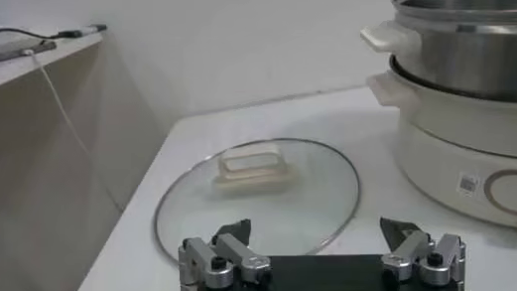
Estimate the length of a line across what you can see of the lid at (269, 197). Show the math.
Physical size ≈ 28.4 cm
Endpoints: (159, 204), (360, 192)
Size in the image = √((360 − 159)² + (204 − 192)²) = 201 px
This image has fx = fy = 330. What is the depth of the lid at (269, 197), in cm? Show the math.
Depth = focal length × physical size / size in the image = 330 × 28.4 / 201 = 46.6 cm
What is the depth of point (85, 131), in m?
0.77
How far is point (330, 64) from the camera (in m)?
0.73
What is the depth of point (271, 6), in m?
0.66
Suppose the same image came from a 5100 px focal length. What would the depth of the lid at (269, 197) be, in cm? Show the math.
Depth = focal length × physical size / size in the image = 5100 × 28.4 / 201 = 720.6 cm
